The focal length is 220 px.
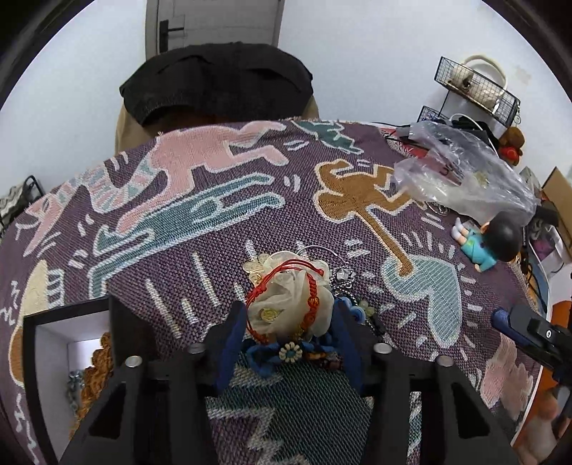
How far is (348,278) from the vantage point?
18.2cm

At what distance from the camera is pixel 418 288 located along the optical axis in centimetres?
18.9

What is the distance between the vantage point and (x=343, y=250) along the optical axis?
0.677 feet

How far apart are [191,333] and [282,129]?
315 mm

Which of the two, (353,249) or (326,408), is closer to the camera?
(326,408)

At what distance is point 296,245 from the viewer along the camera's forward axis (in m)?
0.202

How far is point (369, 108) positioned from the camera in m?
0.806

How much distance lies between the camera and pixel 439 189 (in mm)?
239

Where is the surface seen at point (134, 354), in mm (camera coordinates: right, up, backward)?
(-87, -60, -92)

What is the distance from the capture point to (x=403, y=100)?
2.115 ft

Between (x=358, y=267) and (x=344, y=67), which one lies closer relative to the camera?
(x=358, y=267)

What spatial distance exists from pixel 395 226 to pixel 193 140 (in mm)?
295

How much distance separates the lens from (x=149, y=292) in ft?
0.507

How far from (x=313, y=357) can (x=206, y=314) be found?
83mm

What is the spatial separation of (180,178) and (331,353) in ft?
0.826

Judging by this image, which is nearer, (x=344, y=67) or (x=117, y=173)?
(x=117, y=173)

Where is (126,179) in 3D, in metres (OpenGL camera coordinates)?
(-0.221, 0.094, -0.231)
